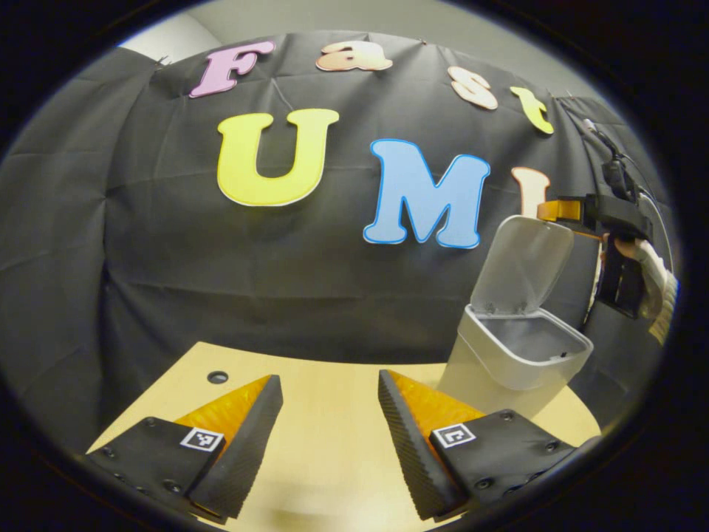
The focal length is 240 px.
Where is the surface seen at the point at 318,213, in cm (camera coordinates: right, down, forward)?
(-9.3, -15.9, 61.2)

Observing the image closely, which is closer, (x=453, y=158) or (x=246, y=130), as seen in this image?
(x=246, y=130)

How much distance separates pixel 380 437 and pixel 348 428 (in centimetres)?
7.1

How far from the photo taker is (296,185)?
0.587 m

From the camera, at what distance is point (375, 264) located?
25.75 inches

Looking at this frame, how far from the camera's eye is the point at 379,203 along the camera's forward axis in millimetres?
621

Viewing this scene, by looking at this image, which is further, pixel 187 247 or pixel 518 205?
pixel 518 205

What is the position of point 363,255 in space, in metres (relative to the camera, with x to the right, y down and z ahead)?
(0.026, -0.033, 0.646)

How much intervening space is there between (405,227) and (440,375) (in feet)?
1.612

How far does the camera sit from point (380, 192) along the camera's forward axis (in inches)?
24.32

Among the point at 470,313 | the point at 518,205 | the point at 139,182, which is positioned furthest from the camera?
the point at 518,205

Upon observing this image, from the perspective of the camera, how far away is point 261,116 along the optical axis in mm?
536

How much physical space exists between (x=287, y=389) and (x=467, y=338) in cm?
42.5

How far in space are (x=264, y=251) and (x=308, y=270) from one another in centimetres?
13.6

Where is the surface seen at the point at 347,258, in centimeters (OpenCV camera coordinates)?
(-1.9, -2.4, 64.1)

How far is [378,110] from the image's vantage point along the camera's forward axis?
0.584 m

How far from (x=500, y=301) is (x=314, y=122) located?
0.701m

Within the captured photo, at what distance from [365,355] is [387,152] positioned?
2.284ft

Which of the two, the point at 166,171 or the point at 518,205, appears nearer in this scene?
the point at 166,171

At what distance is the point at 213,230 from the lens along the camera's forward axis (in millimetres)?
573

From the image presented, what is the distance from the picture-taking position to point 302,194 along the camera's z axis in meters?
0.593

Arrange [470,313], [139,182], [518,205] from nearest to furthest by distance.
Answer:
[470,313]
[139,182]
[518,205]

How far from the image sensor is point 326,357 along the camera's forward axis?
684 mm
